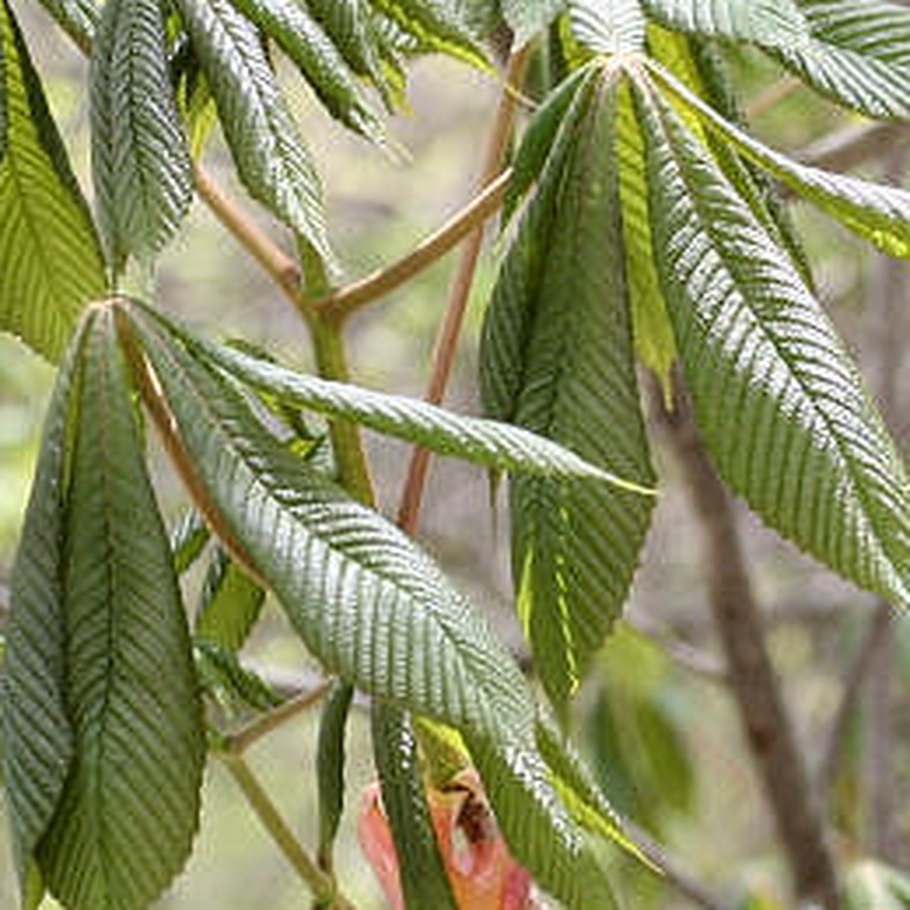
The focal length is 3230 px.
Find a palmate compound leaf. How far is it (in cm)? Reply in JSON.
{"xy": [96, 659], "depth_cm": 49.4}
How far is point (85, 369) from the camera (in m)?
0.504
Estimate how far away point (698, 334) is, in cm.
51.0
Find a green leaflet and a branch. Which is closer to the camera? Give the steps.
Green leaflet: pixel (572, 400), depth: about 51.8 cm
Branch: pixel (757, 670), depth: about 87.2 cm
Comparison: 51.8 < 87.2
Closer: green leaflet
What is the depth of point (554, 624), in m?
0.526
